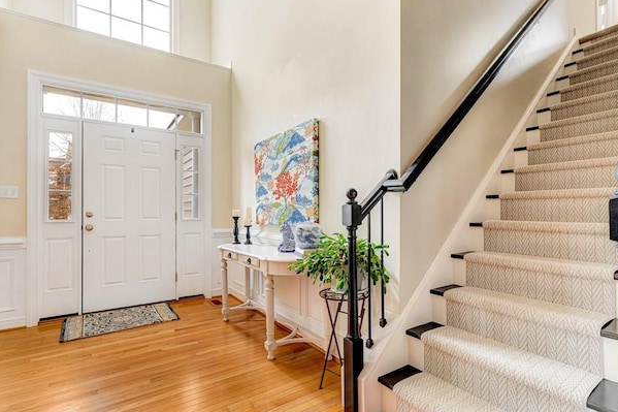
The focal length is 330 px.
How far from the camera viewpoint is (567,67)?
312 cm

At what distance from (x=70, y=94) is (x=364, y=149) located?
3.19 m

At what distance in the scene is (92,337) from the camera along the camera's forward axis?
2.78 meters

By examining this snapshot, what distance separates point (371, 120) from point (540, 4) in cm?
215

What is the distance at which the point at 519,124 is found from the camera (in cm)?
262

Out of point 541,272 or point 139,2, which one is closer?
point 541,272

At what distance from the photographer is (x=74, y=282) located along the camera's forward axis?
10.9 feet

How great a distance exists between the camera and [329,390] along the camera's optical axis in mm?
1922

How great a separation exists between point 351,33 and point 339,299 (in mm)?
1776

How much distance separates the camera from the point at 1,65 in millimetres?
3060

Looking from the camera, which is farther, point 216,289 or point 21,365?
point 216,289

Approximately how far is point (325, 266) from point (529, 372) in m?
1.04

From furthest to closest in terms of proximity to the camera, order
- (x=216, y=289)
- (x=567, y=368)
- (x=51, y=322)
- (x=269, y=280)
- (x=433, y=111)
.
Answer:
(x=216, y=289) → (x=51, y=322) → (x=269, y=280) → (x=433, y=111) → (x=567, y=368)

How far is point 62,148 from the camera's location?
3.33 metres

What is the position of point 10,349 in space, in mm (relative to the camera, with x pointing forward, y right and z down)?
(2556, -2330, 1122)

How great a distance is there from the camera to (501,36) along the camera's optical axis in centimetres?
252

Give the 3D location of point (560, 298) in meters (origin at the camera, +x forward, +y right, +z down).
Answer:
(1.59, 1.24, 0.46)

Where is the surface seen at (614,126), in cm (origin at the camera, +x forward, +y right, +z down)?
(226, 212, -55)

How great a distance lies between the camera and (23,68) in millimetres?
3149

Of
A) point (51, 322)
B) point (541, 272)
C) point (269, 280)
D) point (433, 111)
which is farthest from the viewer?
point (51, 322)

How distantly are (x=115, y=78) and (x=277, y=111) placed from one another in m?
1.90

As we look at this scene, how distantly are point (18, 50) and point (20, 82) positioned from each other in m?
0.31

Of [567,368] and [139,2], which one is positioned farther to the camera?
[139,2]
